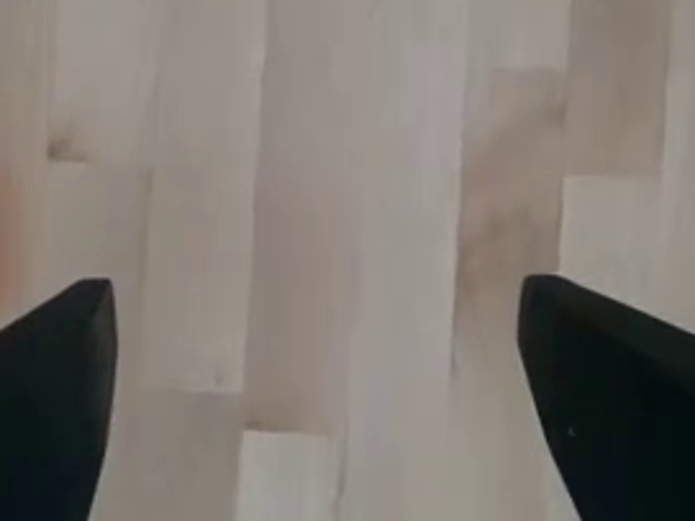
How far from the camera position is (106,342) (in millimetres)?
95

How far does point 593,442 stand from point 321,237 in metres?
0.29

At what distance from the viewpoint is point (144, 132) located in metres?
0.36

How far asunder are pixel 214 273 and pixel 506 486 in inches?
6.56

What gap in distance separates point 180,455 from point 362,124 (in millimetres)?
171

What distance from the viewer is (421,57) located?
1.259ft

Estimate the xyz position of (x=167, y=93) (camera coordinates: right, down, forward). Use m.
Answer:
(-0.081, -0.075, 0.365)

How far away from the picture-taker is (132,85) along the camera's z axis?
36.2cm

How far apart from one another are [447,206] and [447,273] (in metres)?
0.03

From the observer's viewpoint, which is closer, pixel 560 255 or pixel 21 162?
pixel 21 162

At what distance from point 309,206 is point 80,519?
0.30m

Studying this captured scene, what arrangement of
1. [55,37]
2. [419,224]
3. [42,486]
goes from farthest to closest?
[419,224] → [55,37] → [42,486]

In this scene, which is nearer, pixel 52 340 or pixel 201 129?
pixel 52 340

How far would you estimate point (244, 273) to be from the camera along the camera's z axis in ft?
1.24

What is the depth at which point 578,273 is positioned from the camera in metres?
0.41

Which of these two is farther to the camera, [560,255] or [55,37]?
[560,255]

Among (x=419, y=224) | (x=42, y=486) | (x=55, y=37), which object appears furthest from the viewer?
(x=419, y=224)

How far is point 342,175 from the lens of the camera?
382 millimetres

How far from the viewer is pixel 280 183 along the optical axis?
0.38m

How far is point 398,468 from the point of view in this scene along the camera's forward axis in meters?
0.40

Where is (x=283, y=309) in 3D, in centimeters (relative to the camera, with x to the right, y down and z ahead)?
(-3.0, 2.2, 38.2)

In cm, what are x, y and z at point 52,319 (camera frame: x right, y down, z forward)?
(-3.1, 0.6, 8.7)

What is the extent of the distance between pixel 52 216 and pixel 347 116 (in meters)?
0.14
